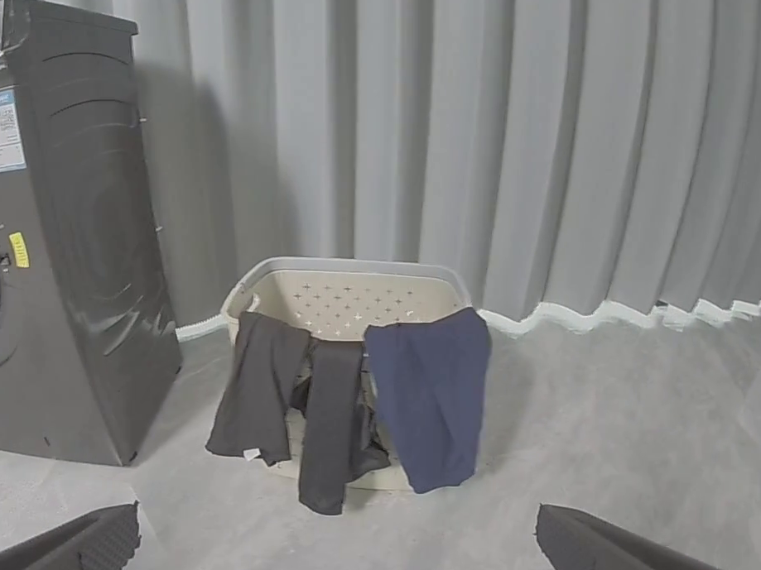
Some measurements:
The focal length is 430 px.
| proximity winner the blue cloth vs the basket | The blue cloth |
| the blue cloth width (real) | 15.3 centimetres |
